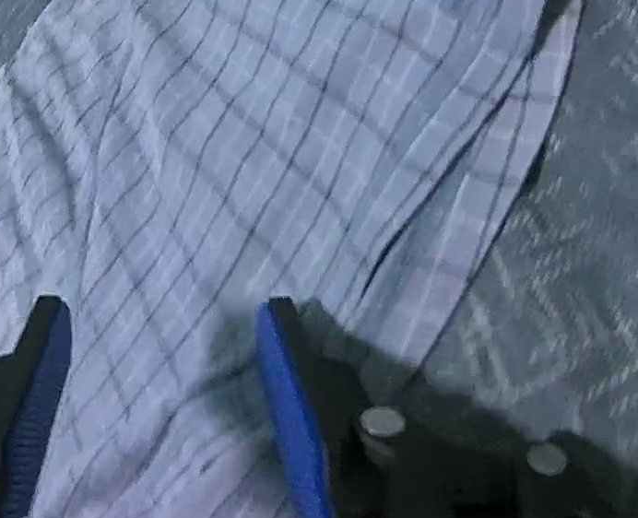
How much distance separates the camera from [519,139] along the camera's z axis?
0.112 metres

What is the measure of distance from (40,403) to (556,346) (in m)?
0.092

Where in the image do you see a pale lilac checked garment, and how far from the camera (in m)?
(241,126), 0.156 m

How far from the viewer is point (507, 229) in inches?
4.35

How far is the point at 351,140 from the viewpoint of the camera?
133 mm

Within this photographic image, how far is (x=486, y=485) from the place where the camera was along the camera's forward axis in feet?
0.269

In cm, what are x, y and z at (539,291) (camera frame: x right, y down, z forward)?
(4.3, 0.7, 10.3)

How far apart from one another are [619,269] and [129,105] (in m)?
0.164

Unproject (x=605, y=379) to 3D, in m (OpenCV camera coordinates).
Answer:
(0.052, 0.023, 0.091)

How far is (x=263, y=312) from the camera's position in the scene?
0.121m

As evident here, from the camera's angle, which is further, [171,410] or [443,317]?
[171,410]

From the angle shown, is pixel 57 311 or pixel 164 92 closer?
pixel 57 311

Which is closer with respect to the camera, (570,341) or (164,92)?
(570,341)

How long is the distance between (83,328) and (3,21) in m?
0.234

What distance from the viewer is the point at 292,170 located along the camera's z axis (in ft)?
0.469

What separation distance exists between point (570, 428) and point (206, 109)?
0.131m

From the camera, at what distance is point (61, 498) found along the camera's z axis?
0.156 meters

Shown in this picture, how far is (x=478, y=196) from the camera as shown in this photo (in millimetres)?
113
